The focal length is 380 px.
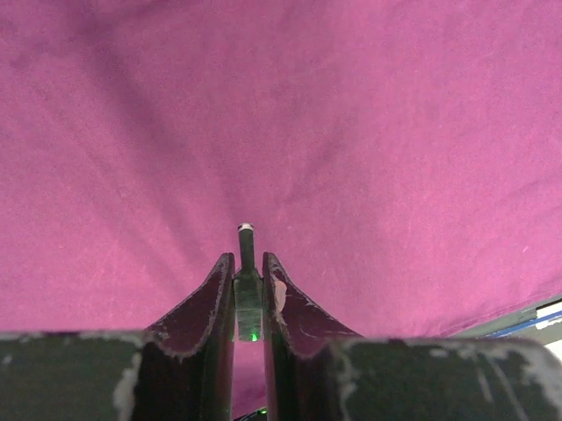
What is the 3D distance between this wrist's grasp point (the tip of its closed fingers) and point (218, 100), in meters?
0.069

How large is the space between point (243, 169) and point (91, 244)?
0.295ft

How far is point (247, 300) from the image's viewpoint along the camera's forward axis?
0.123m

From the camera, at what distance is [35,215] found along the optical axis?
174mm

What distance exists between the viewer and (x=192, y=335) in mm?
71

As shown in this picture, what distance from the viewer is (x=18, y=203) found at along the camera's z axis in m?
0.169

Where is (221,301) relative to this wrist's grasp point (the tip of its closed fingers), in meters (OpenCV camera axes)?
(-0.002, 0.003, -0.056)

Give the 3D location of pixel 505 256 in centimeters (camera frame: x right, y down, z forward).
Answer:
(16.1, 3.3, 28.4)

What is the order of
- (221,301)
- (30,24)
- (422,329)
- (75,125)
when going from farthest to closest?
1. (422,329)
2. (75,125)
3. (30,24)
4. (221,301)

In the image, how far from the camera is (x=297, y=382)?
1.83 inches

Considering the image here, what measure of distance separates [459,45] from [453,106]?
0.030m

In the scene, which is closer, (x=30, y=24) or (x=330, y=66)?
(x=30, y=24)

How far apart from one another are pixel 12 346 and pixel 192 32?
138 mm

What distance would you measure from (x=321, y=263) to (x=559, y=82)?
0.513ft

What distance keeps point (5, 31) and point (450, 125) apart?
0.198 metres

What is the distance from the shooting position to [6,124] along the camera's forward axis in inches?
5.75

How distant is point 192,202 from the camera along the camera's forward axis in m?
0.192

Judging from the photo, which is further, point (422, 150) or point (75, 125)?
point (422, 150)

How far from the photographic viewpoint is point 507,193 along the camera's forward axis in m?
0.242

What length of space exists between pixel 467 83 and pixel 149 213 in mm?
168

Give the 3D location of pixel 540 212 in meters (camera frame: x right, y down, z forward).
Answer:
(0.170, 0.001, 0.261)

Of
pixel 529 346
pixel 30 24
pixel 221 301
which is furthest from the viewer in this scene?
pixel 30 24

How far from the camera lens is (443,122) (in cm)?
19.7

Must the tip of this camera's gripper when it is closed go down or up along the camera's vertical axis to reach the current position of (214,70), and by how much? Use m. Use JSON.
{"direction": "up", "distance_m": 0.076}

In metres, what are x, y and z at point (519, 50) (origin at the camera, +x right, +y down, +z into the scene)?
(0.109, -0.074, 0.182)

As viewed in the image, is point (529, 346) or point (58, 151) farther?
point (58, 151)

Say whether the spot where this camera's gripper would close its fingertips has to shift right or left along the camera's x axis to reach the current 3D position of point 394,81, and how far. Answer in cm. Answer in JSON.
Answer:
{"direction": "right", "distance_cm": 6.4}
